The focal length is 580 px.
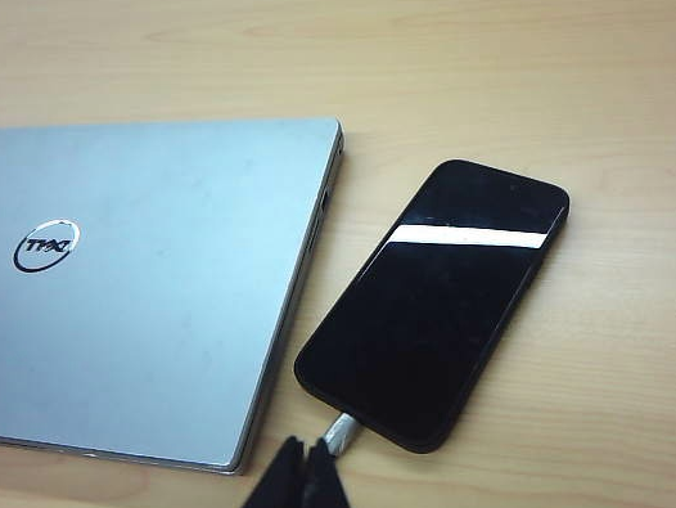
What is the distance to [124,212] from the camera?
366 mm

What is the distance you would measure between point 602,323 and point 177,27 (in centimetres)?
47.2

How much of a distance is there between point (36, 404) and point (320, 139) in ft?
0.697

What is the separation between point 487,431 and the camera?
0.829 ft

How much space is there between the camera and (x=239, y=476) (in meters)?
0.265

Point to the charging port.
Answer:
(359,414)

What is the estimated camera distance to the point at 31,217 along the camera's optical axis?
38.3 cm

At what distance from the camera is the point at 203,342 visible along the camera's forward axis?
0.291 m

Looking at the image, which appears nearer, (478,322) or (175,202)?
(478,322)

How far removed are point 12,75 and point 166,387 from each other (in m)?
0.436

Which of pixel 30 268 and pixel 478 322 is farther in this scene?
pixel 30 268

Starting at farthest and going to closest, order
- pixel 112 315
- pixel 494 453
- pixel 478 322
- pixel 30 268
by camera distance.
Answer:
1. pixel 30 268
2. pixel 112 315
3. pixel 478 322
4. pixel 494 453

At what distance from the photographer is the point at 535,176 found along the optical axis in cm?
34.0

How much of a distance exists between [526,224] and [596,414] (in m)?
0.102

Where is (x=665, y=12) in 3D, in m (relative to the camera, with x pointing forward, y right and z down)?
(0.416, 0.240, -0.177)

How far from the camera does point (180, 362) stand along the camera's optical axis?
0.940 feet

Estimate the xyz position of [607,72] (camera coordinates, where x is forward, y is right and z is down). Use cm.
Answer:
(38.7, 18.2, -12.3)

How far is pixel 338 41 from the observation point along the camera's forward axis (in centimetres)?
48.6
